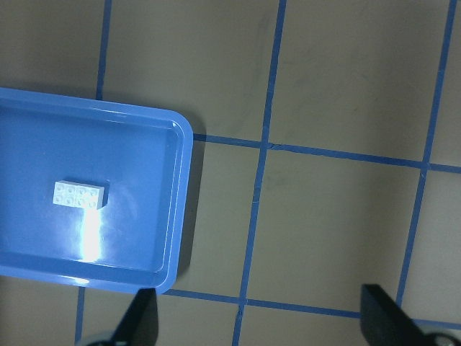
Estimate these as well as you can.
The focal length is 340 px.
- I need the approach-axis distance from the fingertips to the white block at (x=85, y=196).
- About 317 millimeters
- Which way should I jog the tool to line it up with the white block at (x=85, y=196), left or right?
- Left
